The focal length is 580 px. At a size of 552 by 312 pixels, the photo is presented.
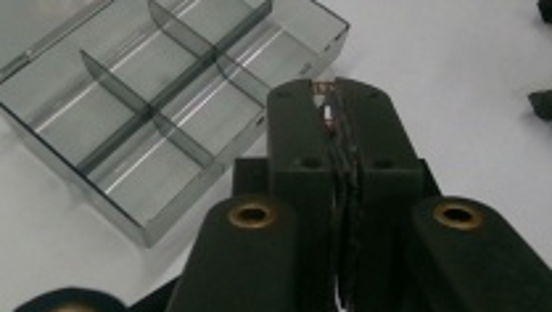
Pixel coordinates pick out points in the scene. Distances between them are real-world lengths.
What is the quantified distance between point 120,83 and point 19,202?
9.1 centimetres

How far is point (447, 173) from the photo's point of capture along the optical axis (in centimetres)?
37.6

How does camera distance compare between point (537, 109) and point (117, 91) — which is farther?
point (537, 109)

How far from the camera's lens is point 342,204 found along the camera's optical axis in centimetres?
8.9

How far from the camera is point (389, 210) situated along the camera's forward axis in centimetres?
8.6

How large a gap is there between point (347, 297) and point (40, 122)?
309 millimetres

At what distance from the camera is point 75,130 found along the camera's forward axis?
35.8 centimetres

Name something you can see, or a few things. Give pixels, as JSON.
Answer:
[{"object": "wire", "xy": [328, 112]}]

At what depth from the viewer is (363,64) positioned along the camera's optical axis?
40.7 cm

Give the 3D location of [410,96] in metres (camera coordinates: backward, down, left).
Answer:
(-0.399, -0.042, -0.094)

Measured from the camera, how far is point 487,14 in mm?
441

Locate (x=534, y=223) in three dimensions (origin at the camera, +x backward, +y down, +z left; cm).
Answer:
(-36.6, 4.3, -16.7)

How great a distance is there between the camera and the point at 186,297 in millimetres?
63

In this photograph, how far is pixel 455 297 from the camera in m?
0.06

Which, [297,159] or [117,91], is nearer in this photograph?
[297,159]

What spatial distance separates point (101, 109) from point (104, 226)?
0.08 metres

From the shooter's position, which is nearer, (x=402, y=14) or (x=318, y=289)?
(x=318, y=289)

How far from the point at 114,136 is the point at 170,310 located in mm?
307
